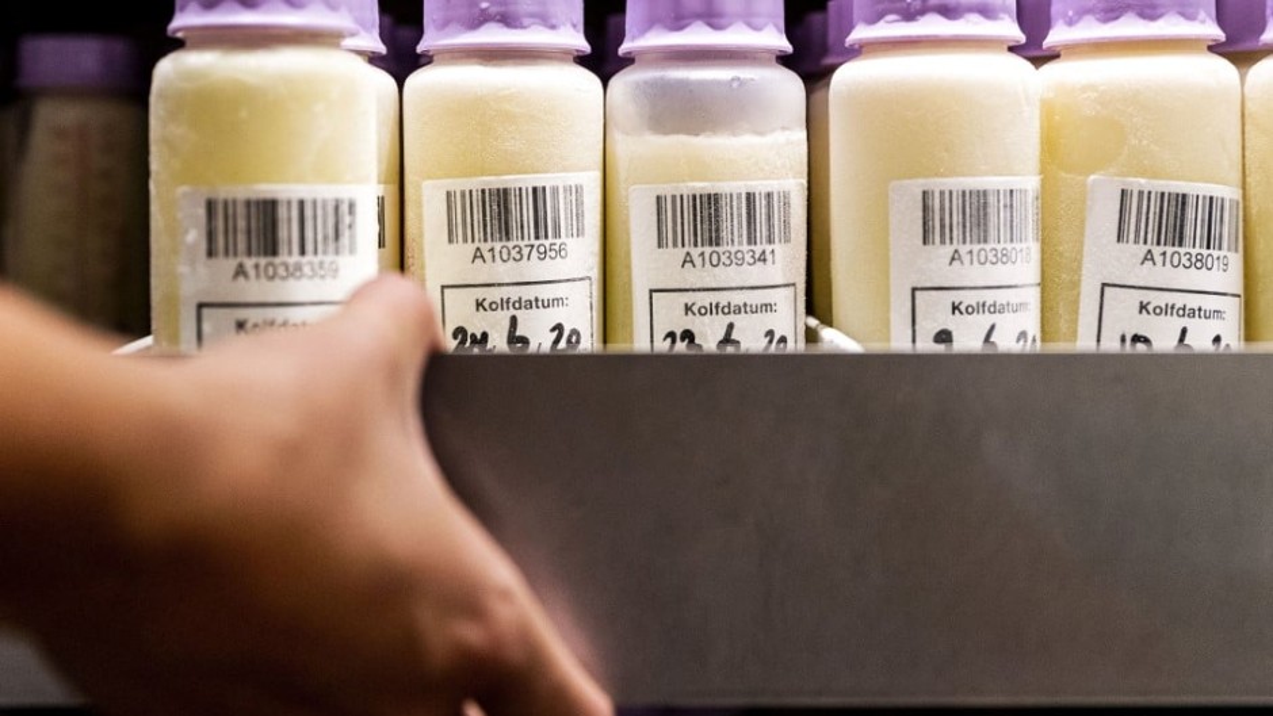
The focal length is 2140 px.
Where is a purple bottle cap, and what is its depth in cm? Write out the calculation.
Position in the image: (79, 62)
Edge pixels: (18, 61), (140, 65)
Span in the image = √((140 - 18)² + (65 - 61)²) = 122 px
True span ≈ 3.7 cm
Depth = focal length · true span / span in the image = 2140 · 3.7 / 122 = 64.9 cm
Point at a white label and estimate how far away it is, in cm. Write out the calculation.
Position in the image: (271, 256)
Edge pixels: (182, 287), (377, 219)
Span in the image = √((377 - 182)² + (287 - 219)²) = 207 px
True span ≈ 5.1 cm
Depth = focal length · true span / span in the image = 2140 · 5.1 / 207 = 52.7 cm
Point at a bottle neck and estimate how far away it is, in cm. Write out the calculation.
Position in the image: (259, 38)
Edge pixels: (182, 38), (343, 39)
Span in the image = √((343 - 182)² + (39 - 38)²) = 161 px
True span ≈ 4.1 cm
Depth = focal length · true span / span in the image = 2140 · 4.1 / 161 = 54.5 cm
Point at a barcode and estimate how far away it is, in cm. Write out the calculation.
Position in the image: (281, 228)
Edge pixels: (207, 228), (356, 228)
Span in the image = 356 - 207 = 149 px
True span ≈ 3.7 cm
Depth = focal length · true span / span in the image = 2140 · 3.7 / 149 = 53.1 cm
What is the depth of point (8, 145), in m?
0.665
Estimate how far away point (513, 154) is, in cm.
59.3
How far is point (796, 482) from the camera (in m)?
0.509
